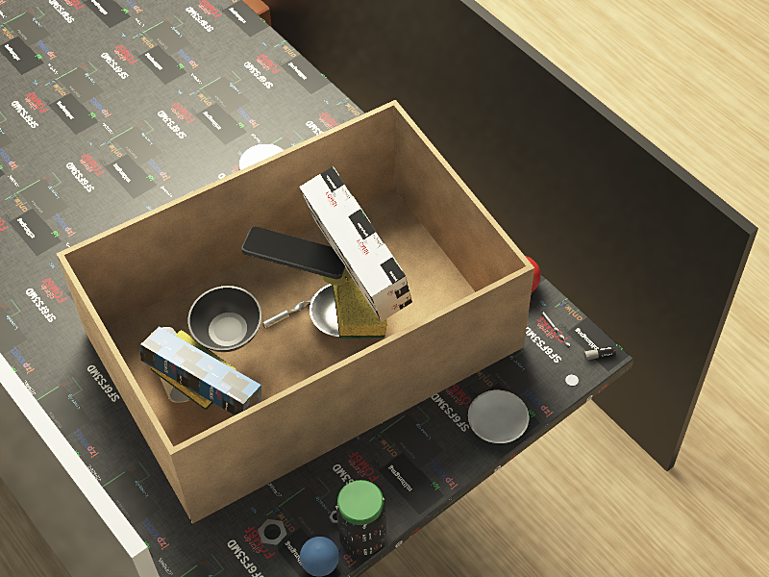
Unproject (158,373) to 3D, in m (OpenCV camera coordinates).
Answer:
(-0.348, 0.131, 2.014)

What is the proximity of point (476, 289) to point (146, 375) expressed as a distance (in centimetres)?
55.9

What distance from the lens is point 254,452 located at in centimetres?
190.3

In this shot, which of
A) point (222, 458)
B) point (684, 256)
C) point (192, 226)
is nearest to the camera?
point (222, 458)

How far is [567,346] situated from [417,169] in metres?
0.383

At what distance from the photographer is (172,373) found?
77.81 inches

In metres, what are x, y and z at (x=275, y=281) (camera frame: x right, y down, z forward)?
(-0.184, -0.012, 2.211)

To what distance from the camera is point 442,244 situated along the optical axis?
2.231 m

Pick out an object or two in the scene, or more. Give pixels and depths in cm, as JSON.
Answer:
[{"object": "jar", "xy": [361, 517], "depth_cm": 183.4}, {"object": "ball", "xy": [319, 556], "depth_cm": 187.0}]

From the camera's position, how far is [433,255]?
223.7cm

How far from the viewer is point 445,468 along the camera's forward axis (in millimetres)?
2007

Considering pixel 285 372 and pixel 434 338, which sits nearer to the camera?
pixel 434 338

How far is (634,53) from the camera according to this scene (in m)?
3.414

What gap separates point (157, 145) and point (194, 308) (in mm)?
470

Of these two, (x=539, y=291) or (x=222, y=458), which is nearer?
(x=222, y=458)

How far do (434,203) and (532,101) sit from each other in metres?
0.325

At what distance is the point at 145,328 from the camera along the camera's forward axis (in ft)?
7.089

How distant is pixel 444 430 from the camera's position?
6.711 ft
